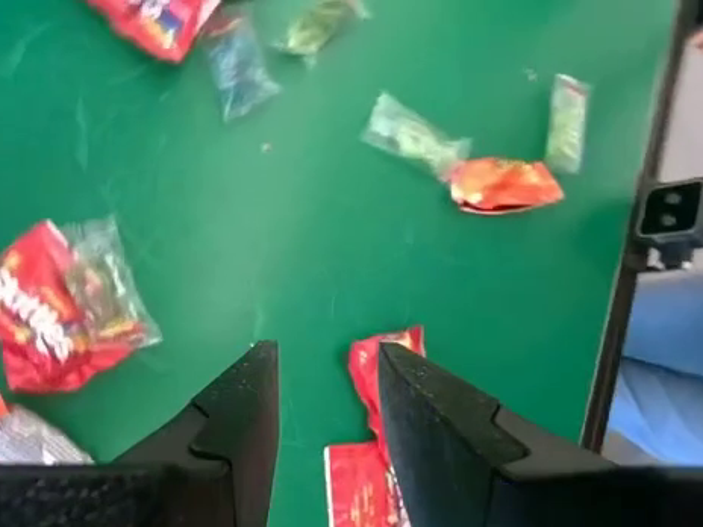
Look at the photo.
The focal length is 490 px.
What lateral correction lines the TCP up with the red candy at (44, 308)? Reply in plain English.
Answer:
My estimate is 0.136 meters to the left.
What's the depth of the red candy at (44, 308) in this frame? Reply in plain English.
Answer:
About 0.254 meters from the camera.
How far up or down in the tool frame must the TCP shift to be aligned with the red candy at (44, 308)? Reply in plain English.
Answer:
Shift 0.046 meters down.
